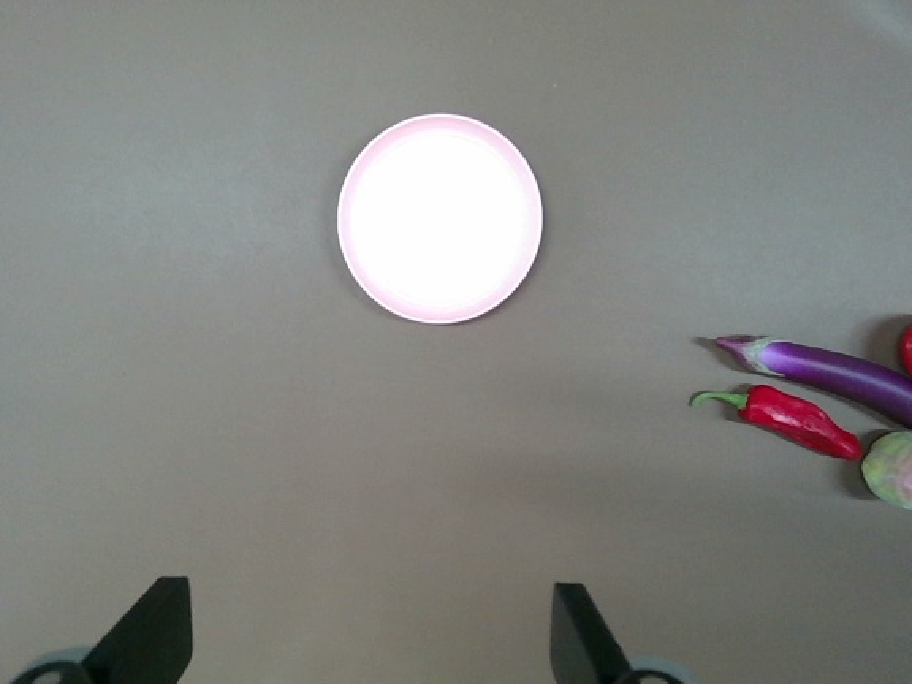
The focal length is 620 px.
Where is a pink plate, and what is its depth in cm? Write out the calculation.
Position in the image: (439, 205)
Edges: (440, 114), (440, 322)
Size in pixels = 322 − 114 = 208 px
Actual size ≈ 19.8 cm
Depth = focal length × actual size / size in pixels = 620 × 19.8 / 208 = 59.0 cm
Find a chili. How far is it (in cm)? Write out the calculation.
Position in the image: (770, 407)
Edges: (724, 392), (859, 443)
Size in pixels = √((859 − 724)² + (443 − 392)²) = 144 px
Actual size ≈ 14.4 cm
Depth = focal length × actual size / size in pixels = 620 × 14.4 / 144 = 62.0 cm
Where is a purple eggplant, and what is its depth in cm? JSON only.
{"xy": [846, 376], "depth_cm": 60.1}
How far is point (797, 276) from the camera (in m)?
0.623
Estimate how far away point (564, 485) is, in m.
0.658
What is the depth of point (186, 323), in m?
0.640
